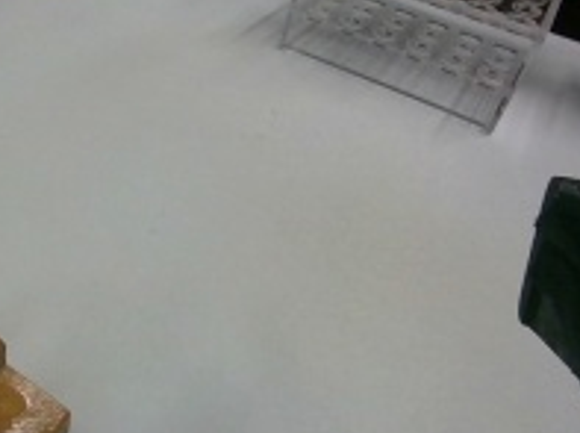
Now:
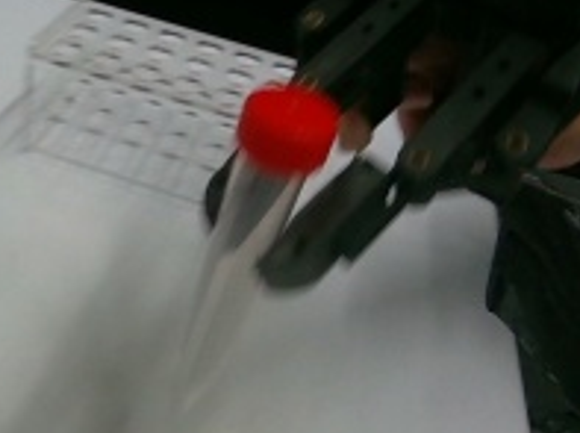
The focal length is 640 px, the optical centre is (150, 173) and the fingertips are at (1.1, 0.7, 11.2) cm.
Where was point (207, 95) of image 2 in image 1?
[455, 9]
